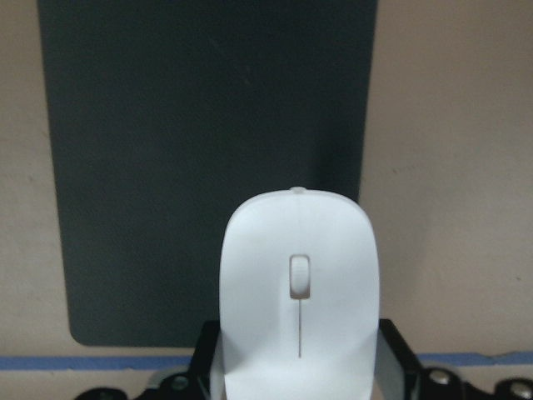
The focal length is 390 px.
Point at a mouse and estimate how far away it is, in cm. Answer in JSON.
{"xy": [301, 274], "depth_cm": 13.9}
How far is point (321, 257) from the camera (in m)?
0.14
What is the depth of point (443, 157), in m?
0.21
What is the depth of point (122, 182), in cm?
20.7
